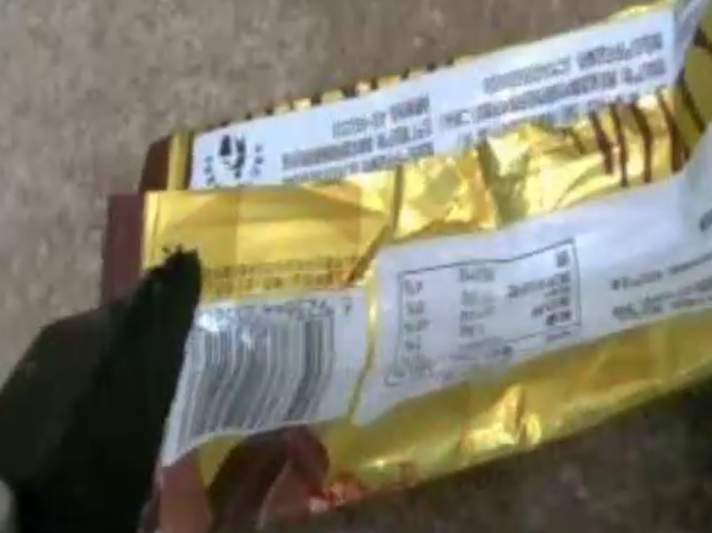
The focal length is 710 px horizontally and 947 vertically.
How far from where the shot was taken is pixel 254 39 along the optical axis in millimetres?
170

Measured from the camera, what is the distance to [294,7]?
0.17 meters

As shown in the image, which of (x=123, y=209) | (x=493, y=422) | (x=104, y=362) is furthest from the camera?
(x=123, y=209)

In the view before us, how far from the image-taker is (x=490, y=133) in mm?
127

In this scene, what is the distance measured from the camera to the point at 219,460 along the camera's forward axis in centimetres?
12.6

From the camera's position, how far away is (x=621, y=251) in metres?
0.11

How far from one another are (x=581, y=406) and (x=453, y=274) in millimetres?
26

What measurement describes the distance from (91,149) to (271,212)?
0.217ft

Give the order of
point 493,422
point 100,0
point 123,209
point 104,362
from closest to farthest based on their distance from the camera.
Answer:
point 104,362, point 493,422, point 123,209, point 100,0

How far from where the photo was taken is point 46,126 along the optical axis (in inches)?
7.31

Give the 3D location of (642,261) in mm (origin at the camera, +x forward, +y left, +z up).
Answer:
(104, -43, 1)

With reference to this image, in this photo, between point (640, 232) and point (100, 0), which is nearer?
point (640, 232)

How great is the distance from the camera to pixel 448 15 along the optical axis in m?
0.15

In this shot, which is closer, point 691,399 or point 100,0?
point 691,399

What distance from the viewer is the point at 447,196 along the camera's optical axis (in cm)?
12.6

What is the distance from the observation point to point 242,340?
0.408ft

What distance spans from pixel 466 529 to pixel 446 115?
57 mm

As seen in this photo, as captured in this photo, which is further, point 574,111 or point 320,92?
point 320,92

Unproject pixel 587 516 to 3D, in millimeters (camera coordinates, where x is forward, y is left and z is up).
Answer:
(115, -39, -31)

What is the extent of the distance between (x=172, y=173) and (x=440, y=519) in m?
0.08

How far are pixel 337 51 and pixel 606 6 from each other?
5.8cm

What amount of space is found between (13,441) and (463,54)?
103 mm

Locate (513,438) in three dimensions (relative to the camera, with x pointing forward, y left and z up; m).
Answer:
(0.113, -0.026, -0.021)
